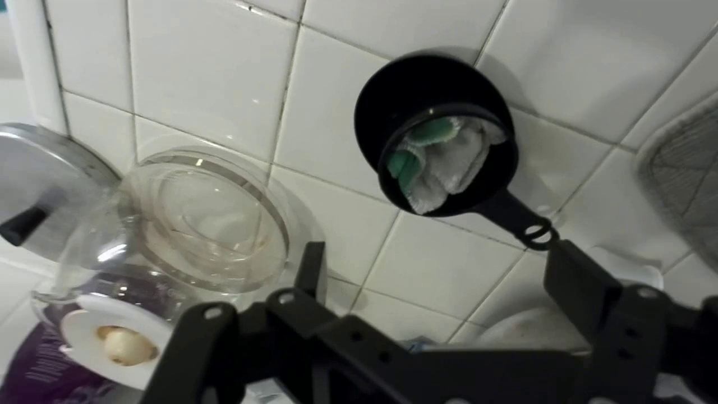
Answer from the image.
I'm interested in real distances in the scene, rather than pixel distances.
Prompt: How long would a straight line from the spot at (160, 96) to the spot at (162, 17) be?
Response: Just about 6.1 cm.

Prompt: Out of the spot at (162, 17) and the spot at (414, 331), which is closer in?
Response: The spot at (162, 17) is closer.

Prompt: Given the spot at (346, 275) and the spot at (50, 318), return the one closer to the camera.
Response: The nearer one is the spot at (50, 318).

Prompt: Work out how far the spot at (663, 51) is from the camera's viewpoint.
Response: 23.7 cm from the camera.

